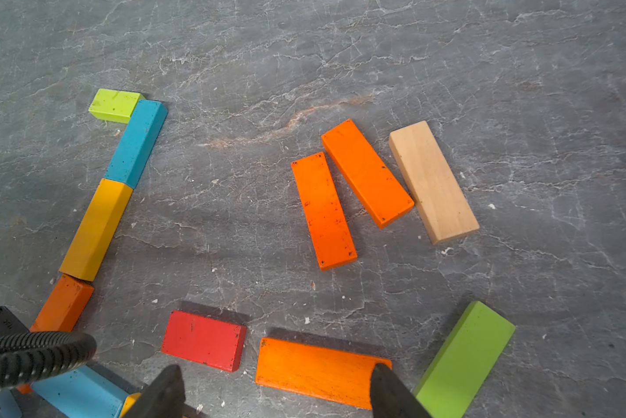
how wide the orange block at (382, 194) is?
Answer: The orange block at (382, 194) measures 3.2 cm across.
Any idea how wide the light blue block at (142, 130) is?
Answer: Edge to edge, the light blue block at (142, 130) spans 3.3 cm.
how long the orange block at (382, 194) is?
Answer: Measured end to end, the orange block at (382, 194) is approximately 9.0 cm.
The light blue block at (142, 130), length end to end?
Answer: The physical length of the light blue block at (142, 130) comes to roughly 9.0 cm.
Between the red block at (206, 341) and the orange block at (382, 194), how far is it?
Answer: The segment joining the orange block at (382, 194) and the red block at (206, 341) has a length of 17.0 cm.
